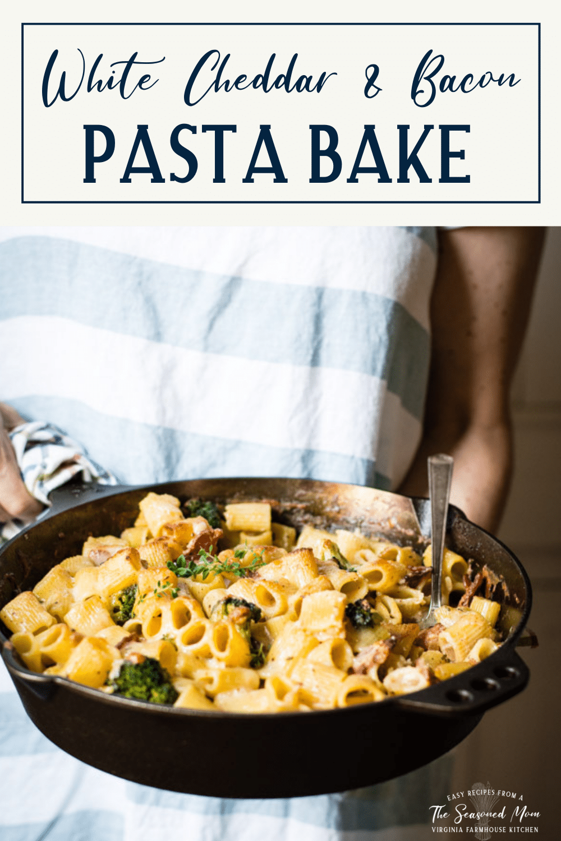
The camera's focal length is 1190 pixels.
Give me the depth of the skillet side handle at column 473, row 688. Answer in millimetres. ~597 millimetres
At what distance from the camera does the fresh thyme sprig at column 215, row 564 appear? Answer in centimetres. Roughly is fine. ~76 centimetres
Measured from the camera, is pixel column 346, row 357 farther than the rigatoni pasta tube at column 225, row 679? yep
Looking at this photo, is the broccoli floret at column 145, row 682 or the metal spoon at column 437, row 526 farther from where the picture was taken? the metal spoon
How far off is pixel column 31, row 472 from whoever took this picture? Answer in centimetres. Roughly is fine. ~89 centimetres
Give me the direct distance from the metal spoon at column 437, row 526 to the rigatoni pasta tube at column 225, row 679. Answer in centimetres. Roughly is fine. ~18 centimetres
